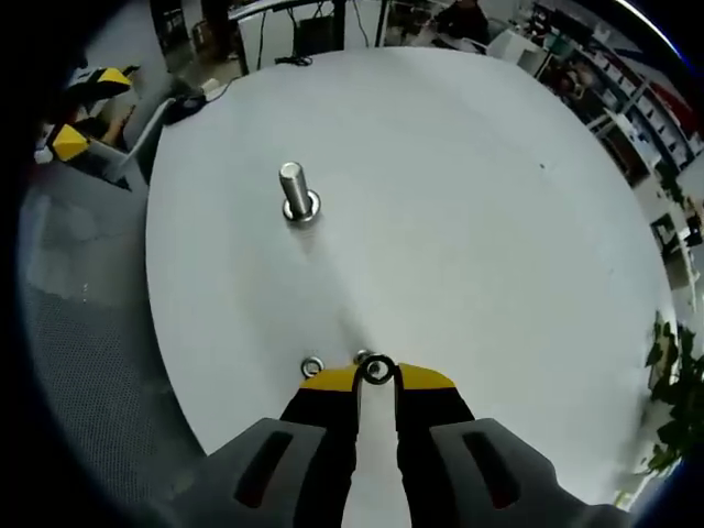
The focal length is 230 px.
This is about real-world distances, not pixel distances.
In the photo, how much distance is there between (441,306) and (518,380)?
11.9cm

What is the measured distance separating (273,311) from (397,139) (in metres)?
0.244

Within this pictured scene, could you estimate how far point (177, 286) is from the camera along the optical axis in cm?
18.1

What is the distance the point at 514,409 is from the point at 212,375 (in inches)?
11.54

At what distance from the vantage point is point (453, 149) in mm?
267

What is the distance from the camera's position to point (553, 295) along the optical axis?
210 millimetres

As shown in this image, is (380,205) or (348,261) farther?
(380,205)

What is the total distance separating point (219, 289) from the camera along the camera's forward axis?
0.609 feet

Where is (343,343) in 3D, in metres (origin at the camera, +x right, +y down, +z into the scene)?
(-0.021, 0.066, 0.182)

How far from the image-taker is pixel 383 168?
244 millimetres

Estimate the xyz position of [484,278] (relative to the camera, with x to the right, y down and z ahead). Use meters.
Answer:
(0.113, 0.015, 0.210)

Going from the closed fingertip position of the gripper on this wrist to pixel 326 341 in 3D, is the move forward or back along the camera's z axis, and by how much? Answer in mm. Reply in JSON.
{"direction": "forward", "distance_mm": 53}

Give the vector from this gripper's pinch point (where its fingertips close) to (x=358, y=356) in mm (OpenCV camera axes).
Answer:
(-21, 21, 51)

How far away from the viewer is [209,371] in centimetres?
15.9

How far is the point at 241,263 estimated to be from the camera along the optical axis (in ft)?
0.643

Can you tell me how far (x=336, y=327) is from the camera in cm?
18.6

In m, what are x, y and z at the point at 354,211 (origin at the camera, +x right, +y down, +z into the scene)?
(-0.014, -0.050, 0.223)

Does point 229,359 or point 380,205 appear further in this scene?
point 380,205

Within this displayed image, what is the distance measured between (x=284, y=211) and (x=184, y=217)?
0.141m

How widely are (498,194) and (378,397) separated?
26.2 cm

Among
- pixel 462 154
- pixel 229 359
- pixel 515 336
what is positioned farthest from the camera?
pixel 462 154

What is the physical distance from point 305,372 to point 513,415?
8.21 inches

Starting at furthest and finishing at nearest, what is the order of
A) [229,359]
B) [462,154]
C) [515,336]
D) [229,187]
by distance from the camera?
[462,154] → [229,187] → [515,336] → [229,359]

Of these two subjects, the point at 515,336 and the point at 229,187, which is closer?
the point at 515,336

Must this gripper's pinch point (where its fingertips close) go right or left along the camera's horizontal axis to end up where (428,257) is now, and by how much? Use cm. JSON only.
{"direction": "right", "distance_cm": 4.4}

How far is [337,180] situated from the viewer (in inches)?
9.19

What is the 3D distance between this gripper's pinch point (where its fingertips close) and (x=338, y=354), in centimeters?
6.5
